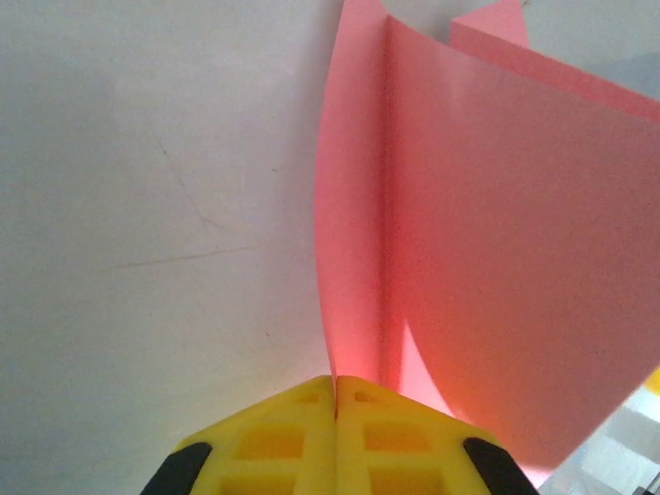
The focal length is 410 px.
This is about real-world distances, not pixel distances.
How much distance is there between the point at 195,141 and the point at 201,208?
0.012m

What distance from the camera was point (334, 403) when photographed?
7.6 centimetres

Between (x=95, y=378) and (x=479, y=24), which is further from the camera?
(x=479, y=24)

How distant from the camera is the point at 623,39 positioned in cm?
16.6

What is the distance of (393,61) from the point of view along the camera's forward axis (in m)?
0.097

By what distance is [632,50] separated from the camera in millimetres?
174

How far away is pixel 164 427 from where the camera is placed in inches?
3.27

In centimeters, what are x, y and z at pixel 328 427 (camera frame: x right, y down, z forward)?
(0.0, 3.0, 6.7)

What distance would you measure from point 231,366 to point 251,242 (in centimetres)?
2.8

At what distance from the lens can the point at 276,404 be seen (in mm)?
76

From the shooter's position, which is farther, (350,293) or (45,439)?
(350,293)

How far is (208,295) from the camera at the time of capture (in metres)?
0.082

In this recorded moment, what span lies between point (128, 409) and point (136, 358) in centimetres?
1.1

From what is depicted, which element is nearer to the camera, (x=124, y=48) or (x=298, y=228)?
(x=124, y=48)

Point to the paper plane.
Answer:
(495, 258)

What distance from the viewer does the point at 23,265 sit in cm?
6.3

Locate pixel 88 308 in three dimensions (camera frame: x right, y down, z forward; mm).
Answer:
(-42, 11, 70)
